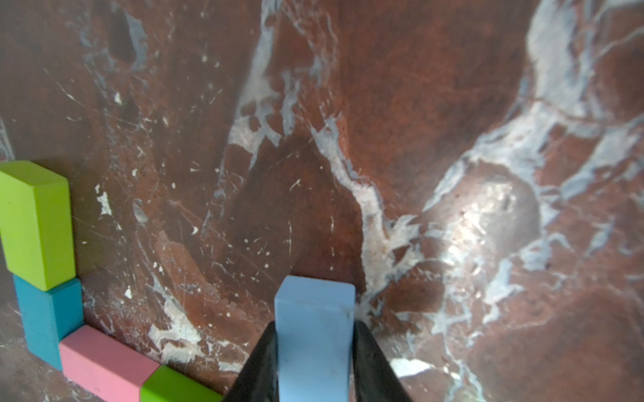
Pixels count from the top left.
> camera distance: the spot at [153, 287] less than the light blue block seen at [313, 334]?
no
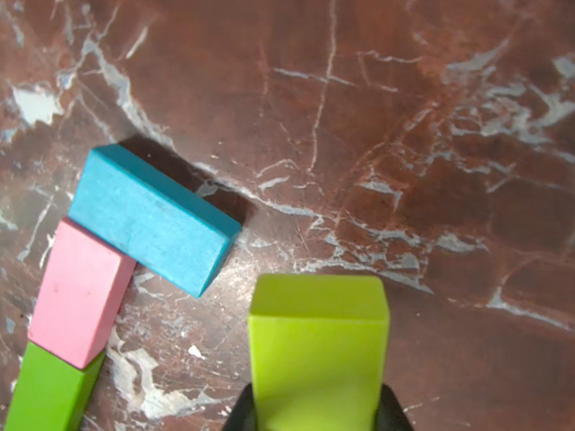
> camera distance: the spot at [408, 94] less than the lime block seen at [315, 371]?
no
